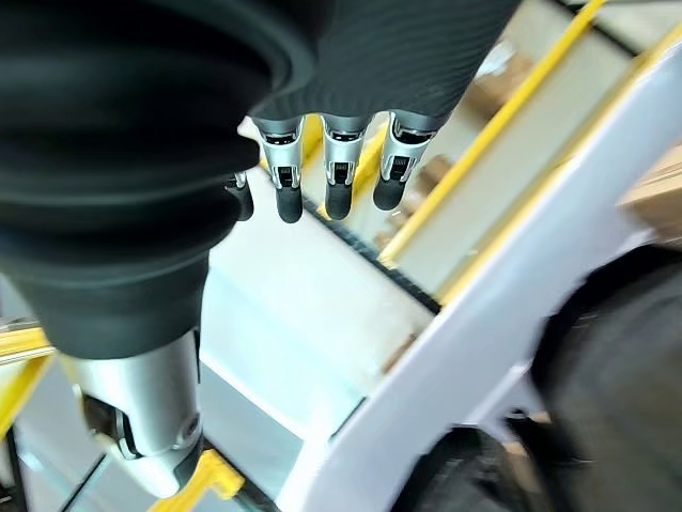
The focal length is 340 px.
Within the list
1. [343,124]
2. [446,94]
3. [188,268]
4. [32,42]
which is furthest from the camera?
[343,124]

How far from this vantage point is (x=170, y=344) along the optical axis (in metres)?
0.068

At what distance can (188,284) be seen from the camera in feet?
0.216

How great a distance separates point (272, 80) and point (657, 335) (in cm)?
24.0

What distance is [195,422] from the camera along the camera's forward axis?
0.084m

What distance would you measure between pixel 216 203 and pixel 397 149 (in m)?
0.102

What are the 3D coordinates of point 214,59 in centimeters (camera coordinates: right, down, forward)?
(-1.9, -3.0, 5.2)

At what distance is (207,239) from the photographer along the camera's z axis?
0.210ft

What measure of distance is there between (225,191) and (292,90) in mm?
26

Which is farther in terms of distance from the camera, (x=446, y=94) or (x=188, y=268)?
(x=446, y=94)

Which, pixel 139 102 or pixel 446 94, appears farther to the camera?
pixel 446 94

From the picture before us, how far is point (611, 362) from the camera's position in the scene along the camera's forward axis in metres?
0.200

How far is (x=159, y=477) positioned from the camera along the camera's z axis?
0.078 metres

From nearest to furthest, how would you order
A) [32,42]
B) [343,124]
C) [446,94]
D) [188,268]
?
[32,42]
[188,268]
[446,94]
[343,124]

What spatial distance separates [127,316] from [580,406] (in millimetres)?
238

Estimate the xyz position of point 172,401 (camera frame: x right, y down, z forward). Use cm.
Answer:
(-3.8, 3.3, 7.3)

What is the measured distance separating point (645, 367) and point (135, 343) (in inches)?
9.45

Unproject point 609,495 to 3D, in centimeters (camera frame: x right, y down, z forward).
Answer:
(13.1, 11.7, 16.4)

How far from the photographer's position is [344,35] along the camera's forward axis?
0.069m

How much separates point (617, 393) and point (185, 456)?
0.219 metres

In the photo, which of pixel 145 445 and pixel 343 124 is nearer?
pixel 145 445

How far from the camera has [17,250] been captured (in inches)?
1.90

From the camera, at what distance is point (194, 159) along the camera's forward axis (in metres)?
0.055
